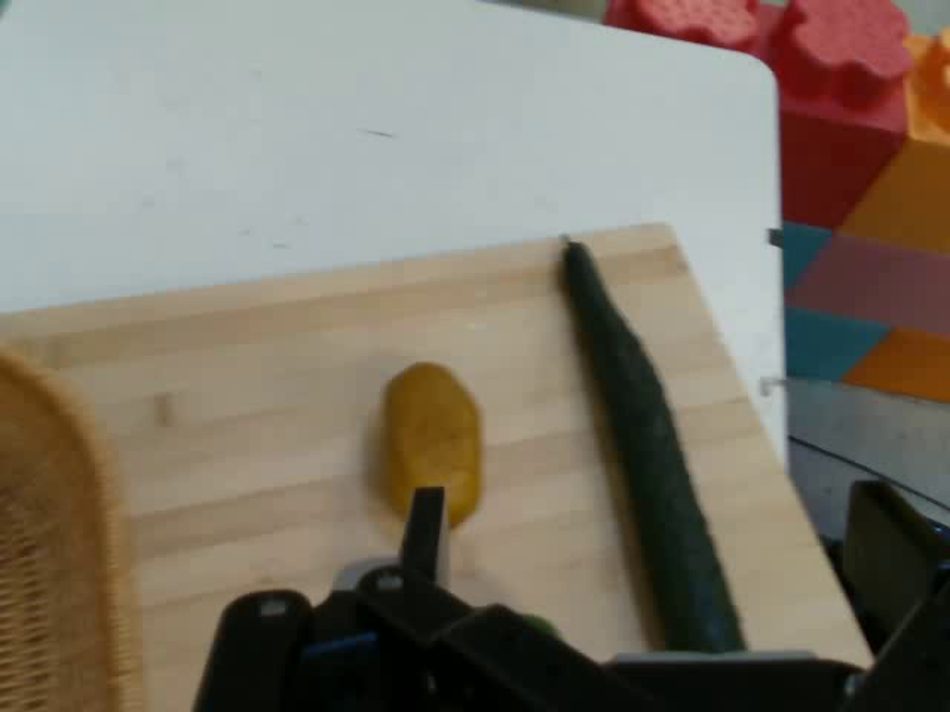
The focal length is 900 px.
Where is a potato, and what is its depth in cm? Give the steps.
Location: (434, 441)
Opposite edges: (380, 445), (483, 445)
Size in pixels = 483 - 380 = 103 px
True size ≈ 5.2 cm
Depth = focal length × true size / size in pixels = 900 × 5.2 / 103 = 45.4 cm
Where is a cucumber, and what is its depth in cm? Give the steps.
Location: (646, 444)
Opposite edges: (616, 457), (679, 439)
Size in pixels = √((679 - 616)² + (457 - 439)²) = 66 px
True size ≈ 3.6 cm
Depth = focal length × true size / size in pixels = 900 × 3.6 / 66 = 49.1 cm
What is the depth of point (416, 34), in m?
0.696
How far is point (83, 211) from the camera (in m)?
0.568
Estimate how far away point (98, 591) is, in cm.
41.4
